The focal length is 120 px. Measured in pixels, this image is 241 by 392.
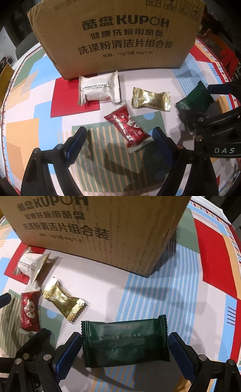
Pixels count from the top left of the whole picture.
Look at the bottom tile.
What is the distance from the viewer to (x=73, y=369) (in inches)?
4.25

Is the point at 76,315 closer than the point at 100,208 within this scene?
No

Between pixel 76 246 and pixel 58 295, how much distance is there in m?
0.062

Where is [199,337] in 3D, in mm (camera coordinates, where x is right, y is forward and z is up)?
(105, 121, -58)

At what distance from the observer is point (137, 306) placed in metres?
0.132

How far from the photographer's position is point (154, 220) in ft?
0.203

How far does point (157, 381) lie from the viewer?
10.6 cm

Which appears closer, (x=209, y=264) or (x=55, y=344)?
(x=55, y=344)

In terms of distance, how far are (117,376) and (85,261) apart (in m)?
0.147

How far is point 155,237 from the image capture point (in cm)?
7.6

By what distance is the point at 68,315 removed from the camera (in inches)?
4.80

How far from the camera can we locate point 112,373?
0.109 meters

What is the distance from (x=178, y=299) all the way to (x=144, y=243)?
88 millimetres

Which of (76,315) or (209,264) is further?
(209,264)

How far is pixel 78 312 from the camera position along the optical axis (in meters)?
0.128

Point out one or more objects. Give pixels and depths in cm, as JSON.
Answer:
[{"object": "green snack packet", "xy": [125, 343], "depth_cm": 11.1}, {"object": "cardboard box", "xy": [104, 216], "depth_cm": 7.1}, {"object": "tablecloth", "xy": [161, 292], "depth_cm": 13.8}]

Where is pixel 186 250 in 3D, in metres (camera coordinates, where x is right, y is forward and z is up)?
(0.109, 0.161, 0.073)
